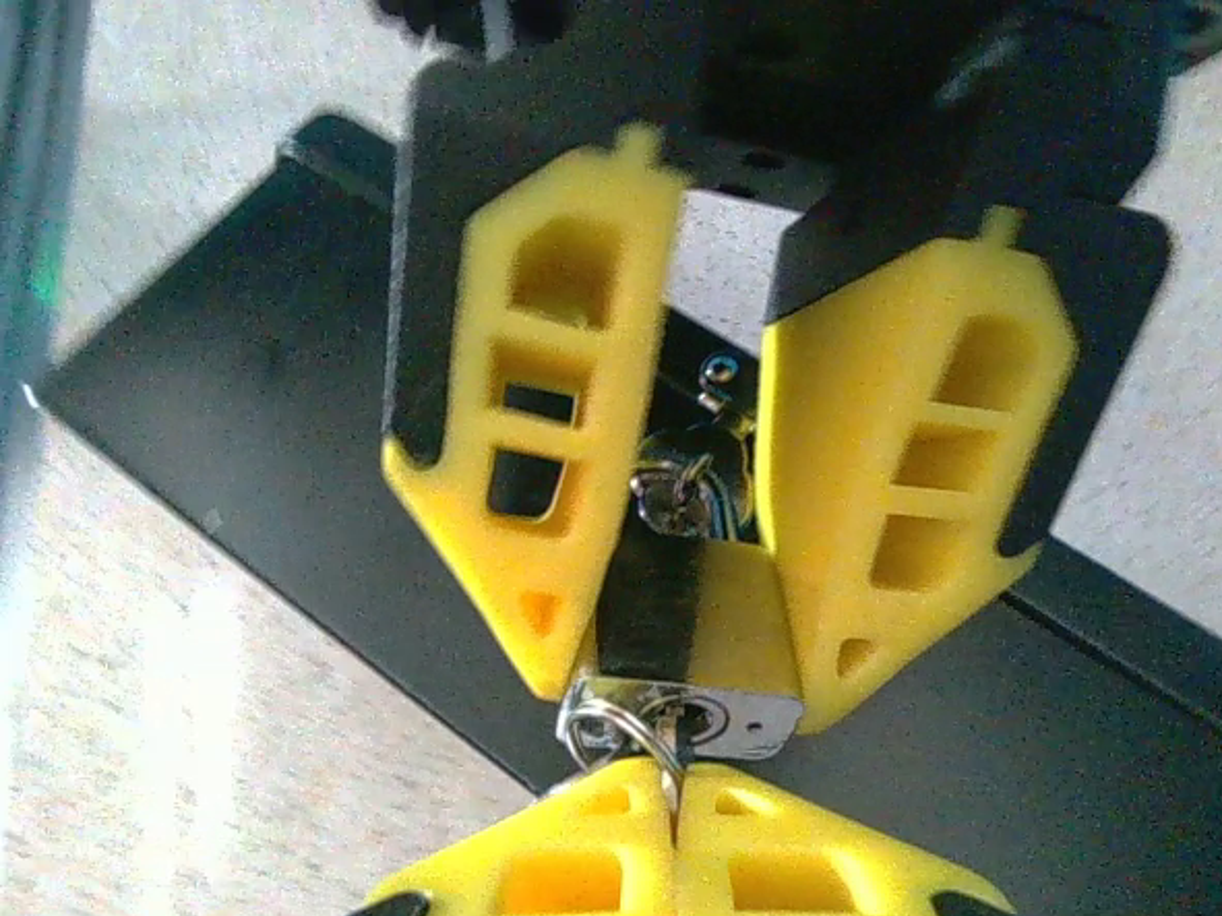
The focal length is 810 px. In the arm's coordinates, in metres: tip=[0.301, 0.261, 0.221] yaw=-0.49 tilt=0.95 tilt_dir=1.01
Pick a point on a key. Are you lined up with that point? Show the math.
Key: at (668, 749)
Spot straight below the gripper: (612, 889)
Error right in the image ≈ -0.001 m
Error up in the image ≈ 0.006 m
Image right, in the arm's axes = (cos(yaw), sin(yaw)) = (cos(-0.49), sin(-0.49)) = (0.882, -0.471)
Image up, in the arm's axes = (-sin(yaw), cos(yaw)) = (0.471, 0.882)
Move = error right × image right + error up × image up = -0.001 × (0.882, -0.471) + 0.006 × (0.471, 0.882) = (0.002, 0.006) m
Target = tip + move = (0.301, 0.261) + (0.002, 0.006) = (0.303, 0.267) m
Distance to move = √(0.002² + 0.006²) = 0.006 m
Lined up (within 0.02 m)? 0.006 < 0.02, so yes
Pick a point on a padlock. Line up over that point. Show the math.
Padlock: at (704, 621)
Spot straight below the gripper: (612, 889)
Error right in the image ≈ 0.004 m
Error up in the image ≈ 0.022 m
Image right, in the arm's axes = (cos(yaw), sin(yaw)) = (cos(-0.49), sin(-0.49)) = (0.882, -0.471)
Image up, in the arm's axes = (-sin(yaw), cos(yaw)) = (0.471, 0.882)
Move = error right × image right + error up × image up = 0.004 × (0.882, -0.471) + 0.022 × (0.471, 0.882) = (0.014, 0.018) m
Target = tip + move = (0.301, 0.261) + (0.014, 0.018) = (0.315, 0.279) m
Distance to move = √(0.014² + 0.018²) = 0.023 m
Lined up to begin with (within 0.02 m)? 0.023 ≥ 0.02, so no
